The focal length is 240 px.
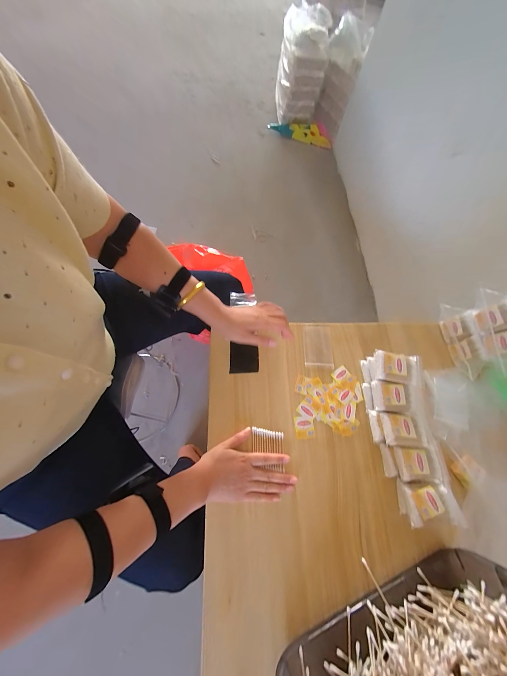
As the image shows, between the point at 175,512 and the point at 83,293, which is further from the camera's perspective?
the point at 175,512

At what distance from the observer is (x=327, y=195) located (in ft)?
4.728

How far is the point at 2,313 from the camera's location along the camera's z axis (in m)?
0.171

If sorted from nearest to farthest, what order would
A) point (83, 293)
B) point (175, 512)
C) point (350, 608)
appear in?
point (83, 293) → point (175, 512) → point (350, 608)

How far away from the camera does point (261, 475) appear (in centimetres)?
42.7

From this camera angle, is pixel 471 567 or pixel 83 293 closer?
pixel 83 293

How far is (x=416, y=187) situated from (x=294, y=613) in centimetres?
185.6

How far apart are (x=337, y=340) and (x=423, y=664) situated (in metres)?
0.494

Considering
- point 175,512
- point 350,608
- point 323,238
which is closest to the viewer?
point 175,512

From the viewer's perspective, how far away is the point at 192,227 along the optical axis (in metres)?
1.443

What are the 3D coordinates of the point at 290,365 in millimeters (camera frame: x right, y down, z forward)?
(80, 59, 520)

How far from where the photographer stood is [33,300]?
18.6cm

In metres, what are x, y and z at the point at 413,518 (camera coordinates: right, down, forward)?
(0.265, 0.300, 0.396)

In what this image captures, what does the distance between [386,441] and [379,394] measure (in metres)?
0.087

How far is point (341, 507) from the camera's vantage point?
0.431 meters

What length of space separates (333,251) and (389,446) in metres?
1.095

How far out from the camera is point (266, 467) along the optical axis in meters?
0.436

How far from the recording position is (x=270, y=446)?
1.512ft

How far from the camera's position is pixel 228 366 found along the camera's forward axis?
513mm

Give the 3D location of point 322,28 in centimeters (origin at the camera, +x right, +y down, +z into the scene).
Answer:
(42.2, -189.4, 145.7)

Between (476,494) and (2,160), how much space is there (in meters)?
0.769

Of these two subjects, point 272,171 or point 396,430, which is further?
point 272,171

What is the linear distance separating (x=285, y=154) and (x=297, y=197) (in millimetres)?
505
